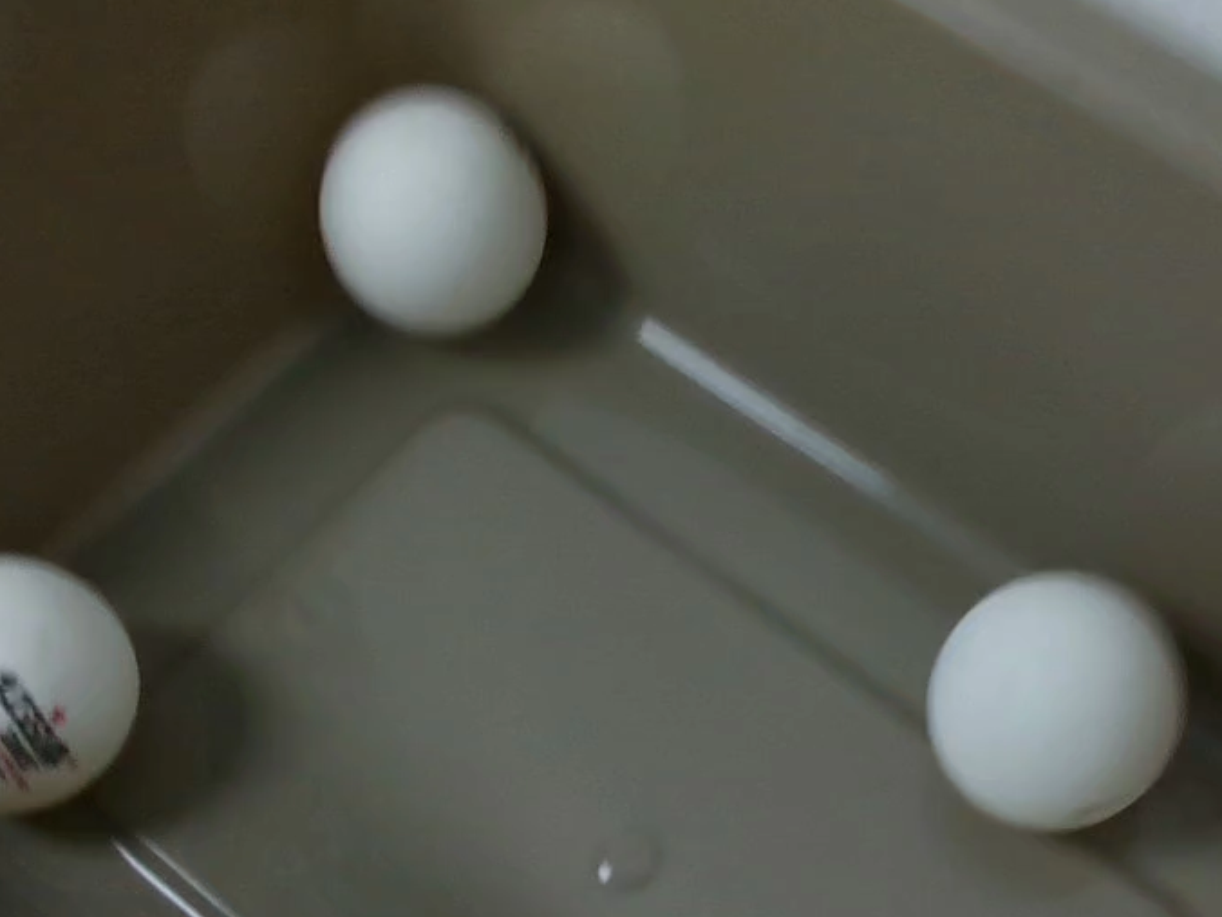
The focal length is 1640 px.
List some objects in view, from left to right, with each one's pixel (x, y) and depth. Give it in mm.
1. white ping pong ball: [432, 212], 286 mm
2. white ping pong ball: [1056, 700], 254 mm

